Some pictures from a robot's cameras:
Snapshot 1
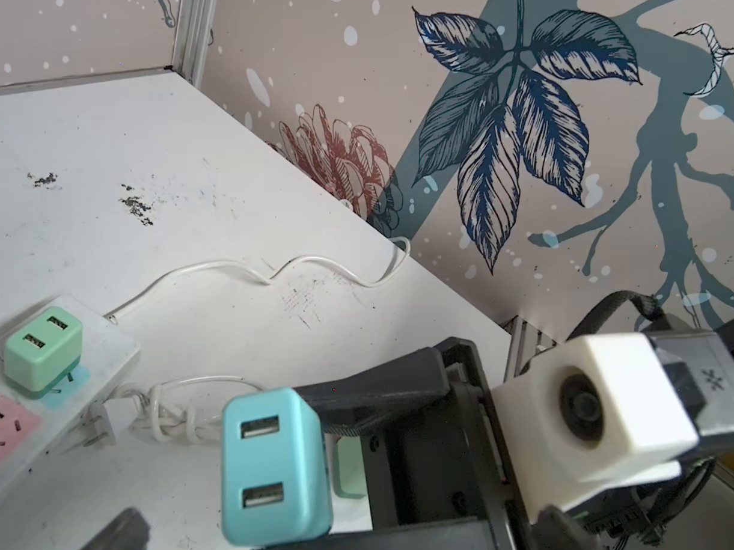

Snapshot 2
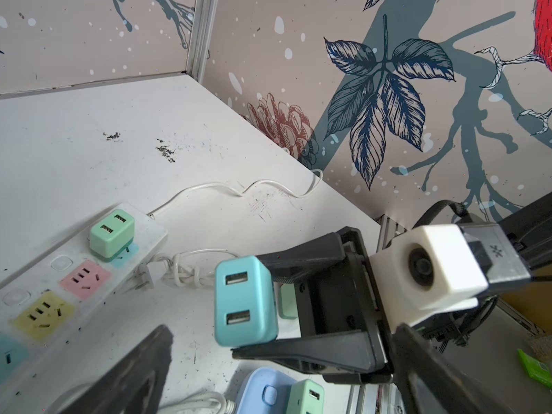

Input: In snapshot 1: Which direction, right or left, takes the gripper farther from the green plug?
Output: right
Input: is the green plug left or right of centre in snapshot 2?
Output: left
